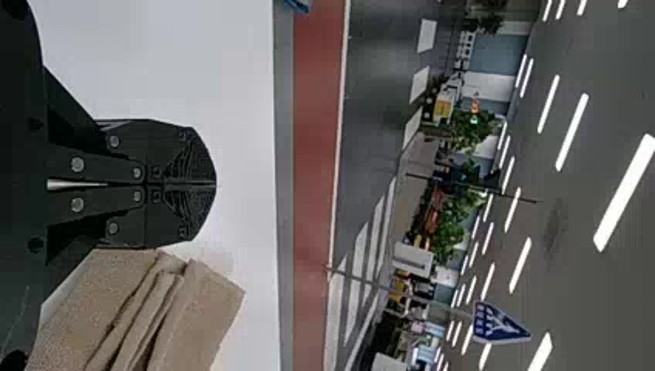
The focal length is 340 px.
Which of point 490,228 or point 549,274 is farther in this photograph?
point 490,228

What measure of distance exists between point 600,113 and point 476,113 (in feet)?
14.447

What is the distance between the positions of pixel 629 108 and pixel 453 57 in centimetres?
969.7

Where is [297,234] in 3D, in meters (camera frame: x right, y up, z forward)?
(-0.248, -0.411, 2.751)

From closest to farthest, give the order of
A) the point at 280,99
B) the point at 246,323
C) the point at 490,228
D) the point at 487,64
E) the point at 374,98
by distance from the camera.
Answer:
the point at 246,323 < the point at 280,99 < the point at 374,98 < the point at 490,228 < the point at 487,64

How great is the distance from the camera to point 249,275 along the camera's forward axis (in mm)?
535

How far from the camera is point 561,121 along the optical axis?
19.998 ft

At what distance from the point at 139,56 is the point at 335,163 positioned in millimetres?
3002

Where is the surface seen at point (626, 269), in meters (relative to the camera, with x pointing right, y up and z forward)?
(2.707, -0.776, 3.002)

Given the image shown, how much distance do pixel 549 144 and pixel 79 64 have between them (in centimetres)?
781.6

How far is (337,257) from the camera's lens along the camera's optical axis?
4.053 metres

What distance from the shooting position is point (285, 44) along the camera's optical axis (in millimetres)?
1952

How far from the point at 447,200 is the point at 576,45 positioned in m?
6.934

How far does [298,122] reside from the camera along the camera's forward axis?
2341 mm

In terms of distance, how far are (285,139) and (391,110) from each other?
3358 millimetres

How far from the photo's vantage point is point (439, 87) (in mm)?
9599

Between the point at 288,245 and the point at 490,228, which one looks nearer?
the point at 288,245

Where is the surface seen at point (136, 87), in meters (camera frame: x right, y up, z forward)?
(-0.168, 0.085, 0.292)

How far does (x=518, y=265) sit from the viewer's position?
20.764ft

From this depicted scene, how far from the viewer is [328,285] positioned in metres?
3.946

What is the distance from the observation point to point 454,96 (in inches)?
332.73

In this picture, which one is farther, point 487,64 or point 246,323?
point 487,64

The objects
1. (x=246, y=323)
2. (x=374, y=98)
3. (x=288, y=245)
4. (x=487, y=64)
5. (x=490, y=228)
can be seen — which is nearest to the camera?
(x=246, y=323)
